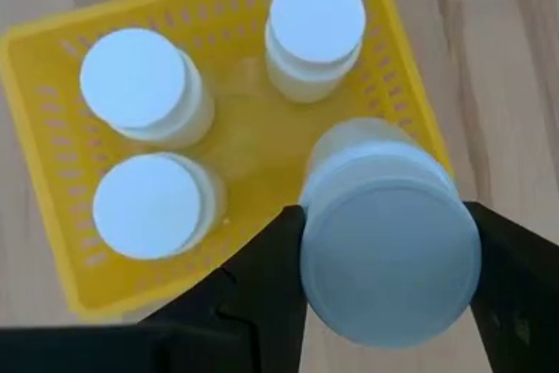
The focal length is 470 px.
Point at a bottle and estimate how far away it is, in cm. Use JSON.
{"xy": [386, 245], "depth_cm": 9.1}
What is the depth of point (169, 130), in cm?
17.4
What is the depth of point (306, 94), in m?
0.22
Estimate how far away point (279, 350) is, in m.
0.07
